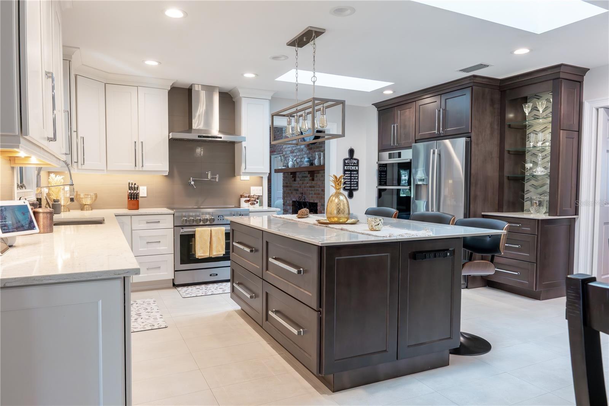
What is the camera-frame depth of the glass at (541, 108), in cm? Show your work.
Edge pixels: (539, 100), (541, 117)
Actual span parallel to the image plane ≈ 20.0 cm
Span in pixels = √((541 - 539)² + (117 - 100)²) = 17 px
Focal length ≈ 420 px
Distance from the camera = focal length × actual span / span in pixels = 420 × 20.0 / 17 = 494.1 cm
